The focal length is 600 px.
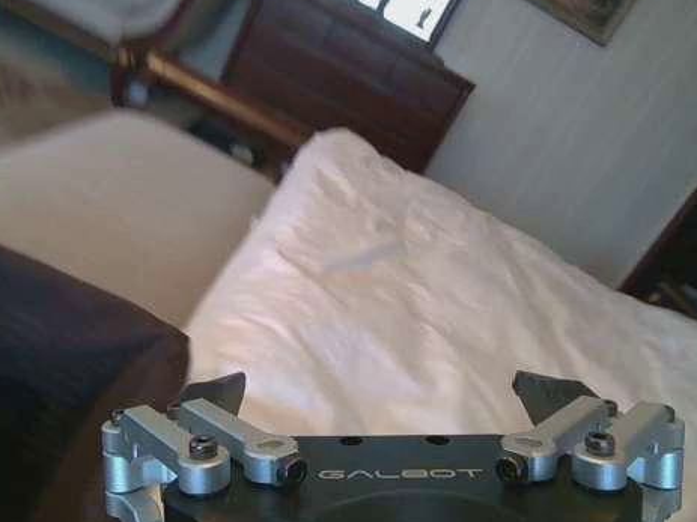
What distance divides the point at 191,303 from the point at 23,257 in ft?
1.462

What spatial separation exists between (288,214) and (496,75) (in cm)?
281.3

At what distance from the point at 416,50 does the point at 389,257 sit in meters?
2.219

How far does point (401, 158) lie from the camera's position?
10.051ft

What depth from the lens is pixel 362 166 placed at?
4.374 ft

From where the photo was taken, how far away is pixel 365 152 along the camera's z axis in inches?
57.57

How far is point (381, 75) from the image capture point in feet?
9.583

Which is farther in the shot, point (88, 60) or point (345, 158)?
point (88, 60)

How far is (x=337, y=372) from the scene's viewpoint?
577 mm

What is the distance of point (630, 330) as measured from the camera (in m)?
1.378

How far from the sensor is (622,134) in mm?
3451

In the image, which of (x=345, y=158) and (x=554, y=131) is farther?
(x=554, y=131)

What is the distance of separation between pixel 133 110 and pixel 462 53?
2.294m

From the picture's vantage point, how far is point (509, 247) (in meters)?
1.422

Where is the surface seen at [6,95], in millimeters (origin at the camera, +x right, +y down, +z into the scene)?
(-1348, -654, 2319)

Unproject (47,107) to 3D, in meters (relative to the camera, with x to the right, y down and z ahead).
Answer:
(-1.236, -0.632, 2.418)

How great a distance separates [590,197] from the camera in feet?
11.829

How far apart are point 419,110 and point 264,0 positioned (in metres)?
0.918

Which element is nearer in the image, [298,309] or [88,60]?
[298,309]

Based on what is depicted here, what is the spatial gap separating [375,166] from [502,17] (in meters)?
2.286

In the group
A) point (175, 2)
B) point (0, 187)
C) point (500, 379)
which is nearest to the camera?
point (500, 379)

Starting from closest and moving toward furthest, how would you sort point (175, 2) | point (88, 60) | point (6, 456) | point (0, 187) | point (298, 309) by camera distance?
point (6, 456)
point (298, 309)
point (0, 187)
point (175, 2)
point (88, 60)

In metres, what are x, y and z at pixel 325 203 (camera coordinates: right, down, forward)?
(-0.037, -0.096, 0.991)
